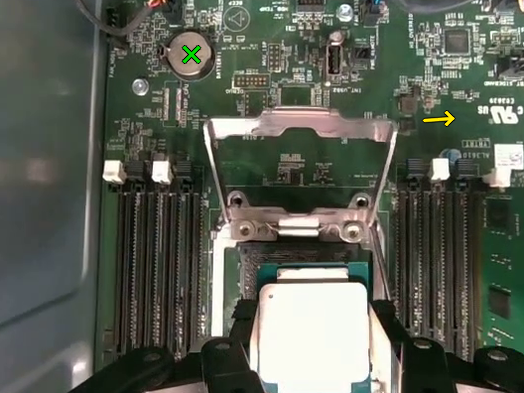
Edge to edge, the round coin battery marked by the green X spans 2.4 cm.
